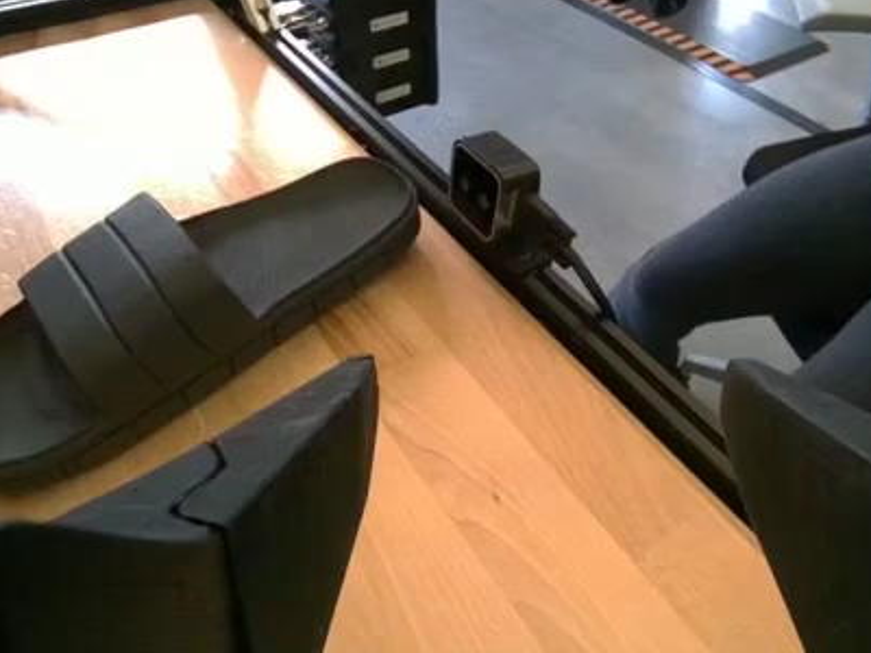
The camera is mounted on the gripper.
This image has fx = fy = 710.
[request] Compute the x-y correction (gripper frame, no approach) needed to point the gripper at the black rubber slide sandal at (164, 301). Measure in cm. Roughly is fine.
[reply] left: 15 cm, then down: 6 cm
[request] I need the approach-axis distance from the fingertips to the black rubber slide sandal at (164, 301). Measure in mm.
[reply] about 169 mm
